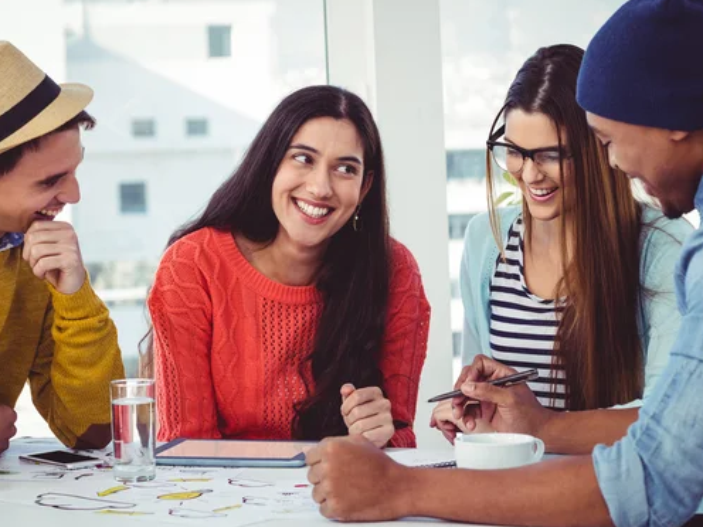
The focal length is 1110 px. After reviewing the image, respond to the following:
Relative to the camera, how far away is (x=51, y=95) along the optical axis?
83.2 inches

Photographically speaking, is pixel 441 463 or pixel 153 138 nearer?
pixel 441 463

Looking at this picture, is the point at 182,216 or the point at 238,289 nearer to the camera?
the point at 238,289

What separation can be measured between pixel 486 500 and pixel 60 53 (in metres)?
2.91

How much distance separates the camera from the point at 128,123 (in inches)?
155

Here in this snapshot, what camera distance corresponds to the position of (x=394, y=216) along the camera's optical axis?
12.2ft

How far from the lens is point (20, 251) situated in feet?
7.16

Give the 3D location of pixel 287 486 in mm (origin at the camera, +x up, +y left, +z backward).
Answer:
(-352, 102, -1753)

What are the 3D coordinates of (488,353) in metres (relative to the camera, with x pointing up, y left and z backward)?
(-0.21, -0.32, -2.61)

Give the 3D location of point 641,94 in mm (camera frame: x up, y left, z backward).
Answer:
(234, -401, -1541)

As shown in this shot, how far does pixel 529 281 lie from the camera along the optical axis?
258cm

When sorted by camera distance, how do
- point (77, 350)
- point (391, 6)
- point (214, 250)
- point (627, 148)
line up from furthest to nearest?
point (391, 6) > point (214, 250) > point (77, 350) > point (627, 148)

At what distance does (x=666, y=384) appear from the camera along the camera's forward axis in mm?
1397

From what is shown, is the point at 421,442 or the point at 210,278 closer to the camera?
the point at 210,278

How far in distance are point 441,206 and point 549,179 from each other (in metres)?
1.36

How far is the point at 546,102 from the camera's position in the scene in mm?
2359

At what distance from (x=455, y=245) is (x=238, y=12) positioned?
114 cm

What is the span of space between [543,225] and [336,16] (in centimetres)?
158

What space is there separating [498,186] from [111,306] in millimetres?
1446

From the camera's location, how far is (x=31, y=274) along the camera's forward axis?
2228mm

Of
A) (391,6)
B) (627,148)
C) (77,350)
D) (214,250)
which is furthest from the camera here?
(391,6)

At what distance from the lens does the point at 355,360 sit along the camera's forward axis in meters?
2.51

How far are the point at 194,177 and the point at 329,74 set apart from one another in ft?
1.99
